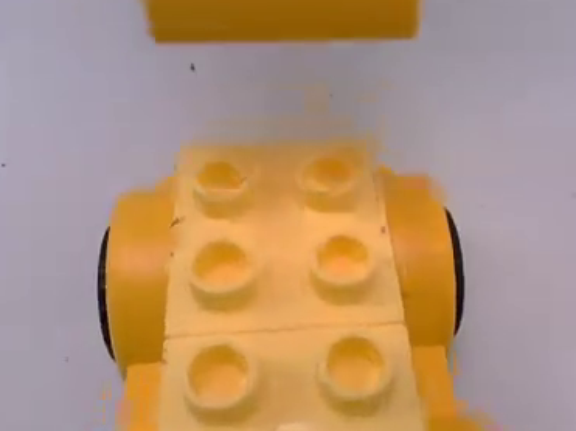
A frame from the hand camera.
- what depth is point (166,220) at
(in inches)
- 3.8in
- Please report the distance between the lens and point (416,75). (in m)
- 0.177m
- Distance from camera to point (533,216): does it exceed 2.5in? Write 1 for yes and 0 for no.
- 1
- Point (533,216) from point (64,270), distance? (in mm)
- 108mm
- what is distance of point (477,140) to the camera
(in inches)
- 6.3in
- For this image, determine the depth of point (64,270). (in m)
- 0.136m
